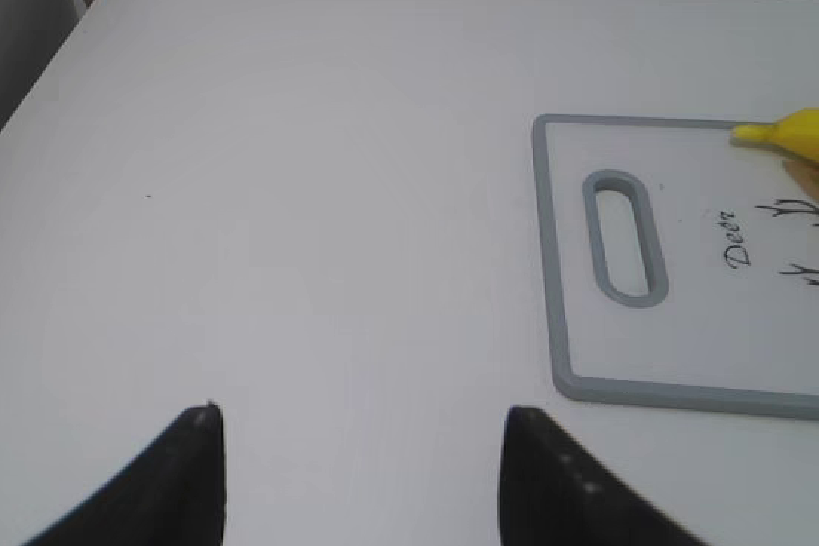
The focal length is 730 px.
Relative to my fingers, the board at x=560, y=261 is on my right.
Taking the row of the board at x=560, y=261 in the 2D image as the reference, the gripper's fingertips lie below it.
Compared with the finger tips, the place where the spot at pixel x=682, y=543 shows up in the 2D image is lower.
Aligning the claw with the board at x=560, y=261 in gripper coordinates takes 0.12 m right and 0.08 m down.
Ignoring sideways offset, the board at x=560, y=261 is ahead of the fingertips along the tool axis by 0.31 m.
